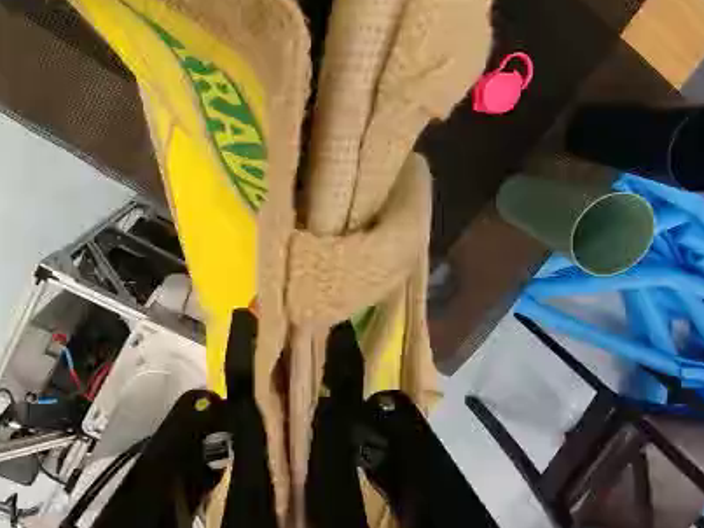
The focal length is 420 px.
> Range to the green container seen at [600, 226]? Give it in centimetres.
47.2
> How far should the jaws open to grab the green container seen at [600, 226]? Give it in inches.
3.0
